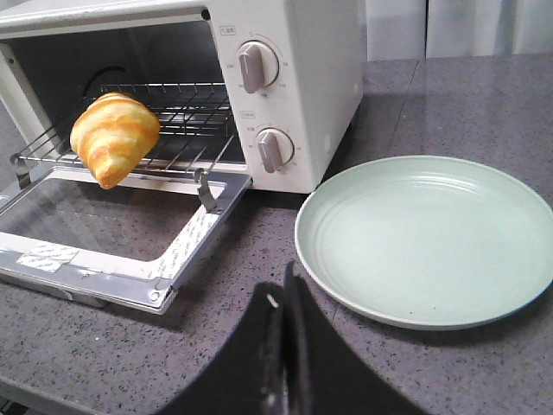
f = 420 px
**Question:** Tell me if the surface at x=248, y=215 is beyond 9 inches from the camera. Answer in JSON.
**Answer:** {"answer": true}

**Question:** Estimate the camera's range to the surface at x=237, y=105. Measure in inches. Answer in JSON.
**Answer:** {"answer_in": 14.1}

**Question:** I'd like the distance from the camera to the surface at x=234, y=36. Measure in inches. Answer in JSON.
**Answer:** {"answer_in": 12.6}

